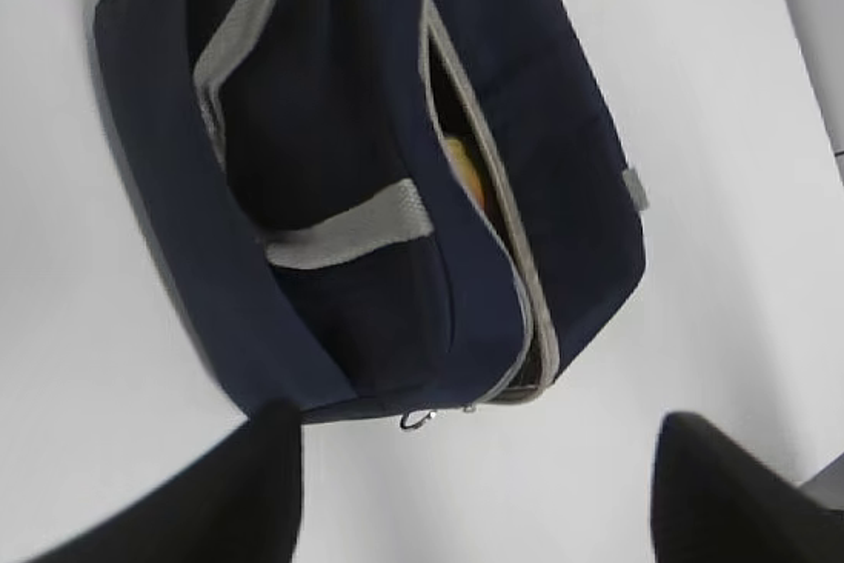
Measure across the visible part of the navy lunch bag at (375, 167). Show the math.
True span: about 23.8 cm
Opposite edges: (137, 191), (619, 143)
Span in pixels = sqrt((619 - 137)^2 + (191 - 143)^2) = 484 px
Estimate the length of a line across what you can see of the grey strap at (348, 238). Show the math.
True span: about 1.8 cm
Opposite edges: (338, 214), (357, 258)
Span in pixels = sqrt((357 - 338)^2 + (258 - 214)^2) = 48 px
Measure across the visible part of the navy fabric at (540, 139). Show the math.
True span: about 4.8 cm
Opposite edges: (502, 153), (609, 115)
Span in pixels = sqrt((609 - 502)^2 + (153 - 115)^2) = 114 px
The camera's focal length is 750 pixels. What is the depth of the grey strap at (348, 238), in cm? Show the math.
Depth = focal length * true span / span in pixels = 750 * 1.8 / 48 = 28.1 cm
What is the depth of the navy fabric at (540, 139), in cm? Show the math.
Depth = focal length * true span / span in pixels = 750 * 4.8 / 114 = 31.6 cm
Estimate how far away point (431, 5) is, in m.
0.312
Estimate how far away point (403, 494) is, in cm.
46.6
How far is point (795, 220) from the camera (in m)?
0.740
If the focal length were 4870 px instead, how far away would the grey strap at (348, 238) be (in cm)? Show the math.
Depth = focal length * true span / span in pixels = 4870 * 1.8 / 48 = 182.6 cm
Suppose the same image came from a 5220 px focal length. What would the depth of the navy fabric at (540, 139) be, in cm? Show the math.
Depth = focal length * true span / span in pixels = 5220 * 4.8 / 114 = 219.8 cm
